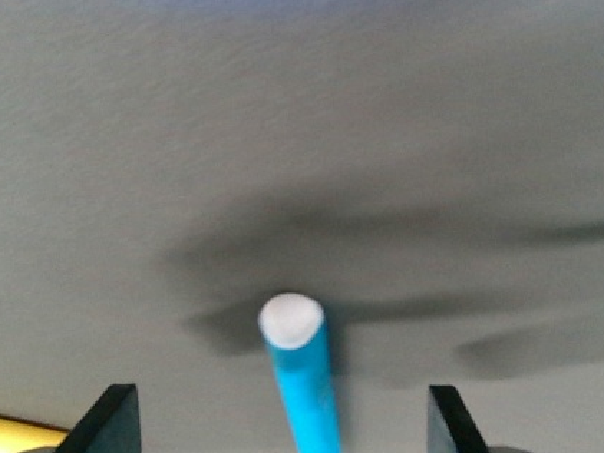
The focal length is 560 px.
distance camera to the marker located at (306, 397) - 15.3cm
estimated depth of the spot at (227, 409) - 19.5cm
closest to lens, the spot at (230, 195) or the spot at (119, 275) - the spot at (230, 195)
depth to the spot at (291, 184) - 11.2cm
Euclidean the marker located at (306, 397)–the spot at (558, 349) - 6.8cm
the spot at (247, 301) distance from viewpoint - 14.5cm
